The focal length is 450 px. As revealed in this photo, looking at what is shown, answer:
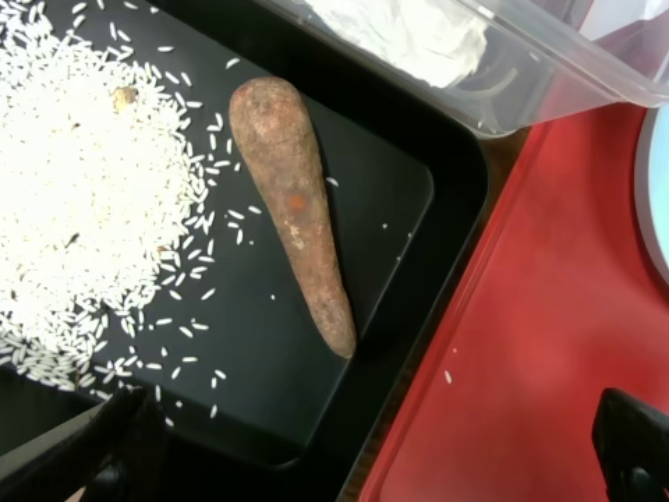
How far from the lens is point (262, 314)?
0.213m

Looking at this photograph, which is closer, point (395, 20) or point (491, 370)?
point (395, 20)

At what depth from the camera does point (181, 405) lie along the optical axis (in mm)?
211

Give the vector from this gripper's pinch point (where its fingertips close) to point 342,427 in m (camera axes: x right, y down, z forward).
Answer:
(-0.005, 0.045, 0.108)

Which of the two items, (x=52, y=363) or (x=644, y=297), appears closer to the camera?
(x=52, y=363)

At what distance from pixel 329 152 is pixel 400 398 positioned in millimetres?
124

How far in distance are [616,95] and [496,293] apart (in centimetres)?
12.2

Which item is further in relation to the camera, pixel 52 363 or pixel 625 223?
pixel 625 223

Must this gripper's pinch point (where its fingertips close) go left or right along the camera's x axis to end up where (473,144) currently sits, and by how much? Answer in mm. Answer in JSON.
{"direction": "right", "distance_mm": 48}

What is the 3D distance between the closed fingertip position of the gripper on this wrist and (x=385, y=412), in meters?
0.098

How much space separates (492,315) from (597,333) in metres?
0.065

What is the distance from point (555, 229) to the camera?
229 millimetres

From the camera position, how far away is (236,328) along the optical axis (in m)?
0.212

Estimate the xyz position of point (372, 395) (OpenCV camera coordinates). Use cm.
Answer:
(1.7, 6.2, 19.4)

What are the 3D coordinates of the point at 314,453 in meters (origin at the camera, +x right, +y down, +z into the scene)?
(-0.009, 0.095, 0.212)

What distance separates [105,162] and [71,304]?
62mm

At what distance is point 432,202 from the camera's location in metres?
0.217

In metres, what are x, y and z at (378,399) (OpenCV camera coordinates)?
(0.019, 0.062, 0.189)

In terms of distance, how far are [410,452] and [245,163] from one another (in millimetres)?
160

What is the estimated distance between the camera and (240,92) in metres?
0.182

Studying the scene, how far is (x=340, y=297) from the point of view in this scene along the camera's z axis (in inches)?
7.89

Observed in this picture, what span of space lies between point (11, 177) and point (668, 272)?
0.316 metres

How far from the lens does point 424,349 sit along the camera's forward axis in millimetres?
223

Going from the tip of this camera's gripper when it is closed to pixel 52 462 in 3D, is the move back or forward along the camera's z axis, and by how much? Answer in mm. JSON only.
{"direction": "back", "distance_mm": 25}

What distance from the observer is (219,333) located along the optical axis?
211 mm
